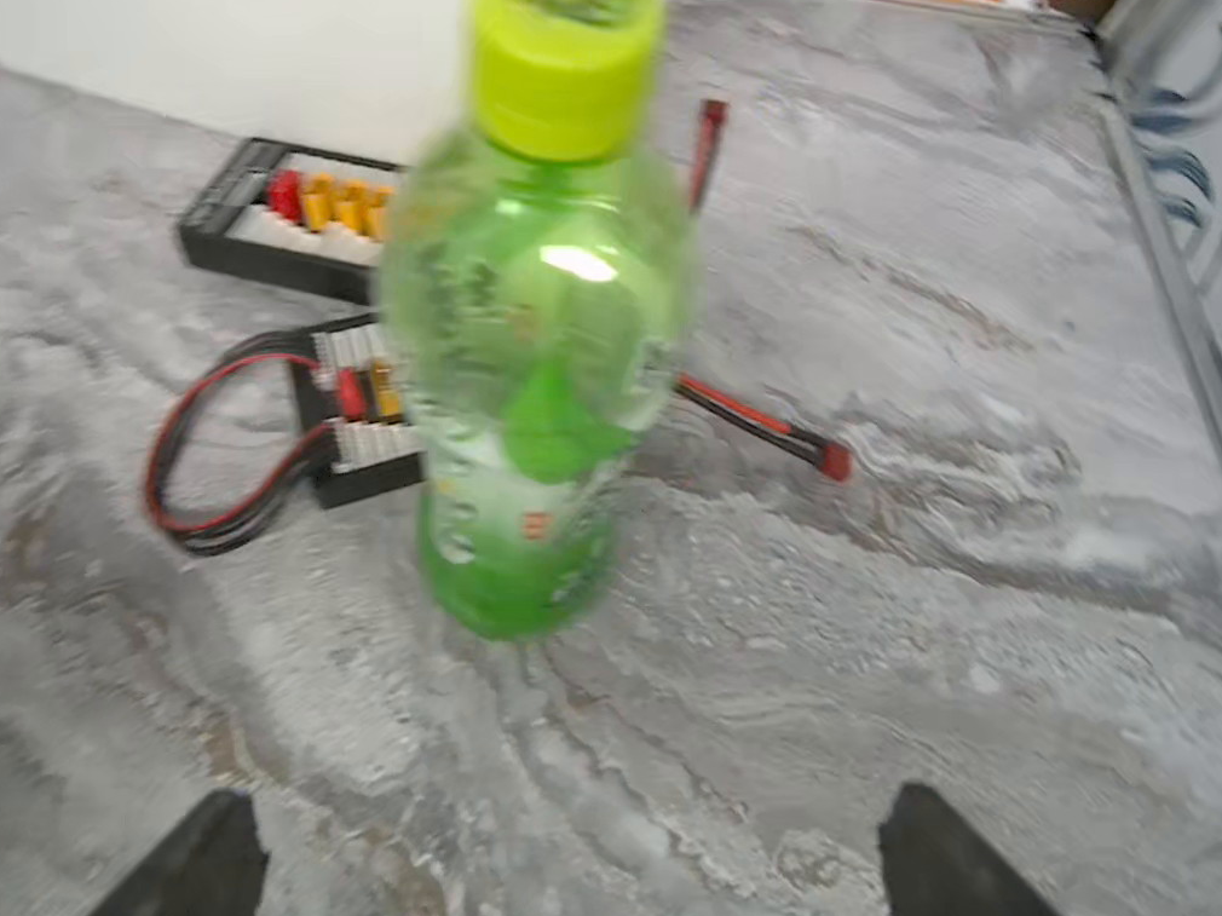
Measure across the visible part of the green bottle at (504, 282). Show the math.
Real size ≈ 5.9 cm
Edges: (382, 257), (687, 321)
Size in the image = √((687 − 382)² + (321 − 257)²) = 312 px
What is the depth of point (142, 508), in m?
0.30
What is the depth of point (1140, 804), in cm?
28.4
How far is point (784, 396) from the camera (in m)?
0.35
